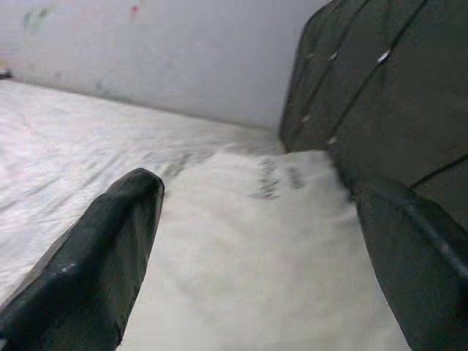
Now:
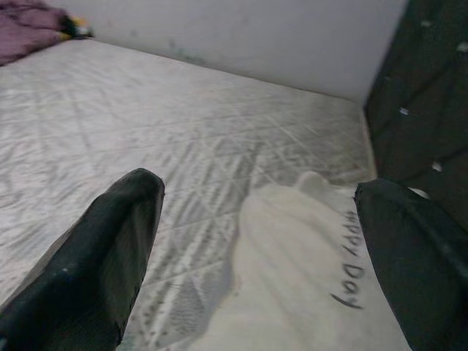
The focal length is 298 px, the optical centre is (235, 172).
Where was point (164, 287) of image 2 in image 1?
hidden
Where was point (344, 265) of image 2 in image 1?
[260, 180]
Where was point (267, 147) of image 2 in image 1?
[193, 157]
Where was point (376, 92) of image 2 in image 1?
[285, 118]
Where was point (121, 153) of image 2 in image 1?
[42, 159]
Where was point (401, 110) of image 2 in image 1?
[304, 118]
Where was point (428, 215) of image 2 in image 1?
on the gripper
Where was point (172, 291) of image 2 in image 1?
hidden
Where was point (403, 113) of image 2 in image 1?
[306, 120]
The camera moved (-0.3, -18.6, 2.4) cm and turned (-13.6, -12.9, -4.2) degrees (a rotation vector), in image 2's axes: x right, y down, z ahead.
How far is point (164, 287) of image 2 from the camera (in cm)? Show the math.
Same point in image 1: hidden, so can't triangulate
Estimated depth ≈ 48.2 cm
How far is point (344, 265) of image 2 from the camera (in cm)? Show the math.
Same point in image 1: (260, 180)
Lens distortion: small
Without the rotation = (260, 180) rotated by (13.6, 12.9, 4.2) degrees = (334, 111)
Parallax in y = 111 − 265 = -154 px
Pixels from centre = 111 − 172 = -61 px
Depth = (focal length × move down − pixels from centre × move ahead) ÷ parallax = (298 × (-18.6) − (-61) × 2.4) ÷ (-154) = (-5542.8 − (-146.4)) ÷ (-154) = -5396.4 ÷ (-154) = 35.0 cm
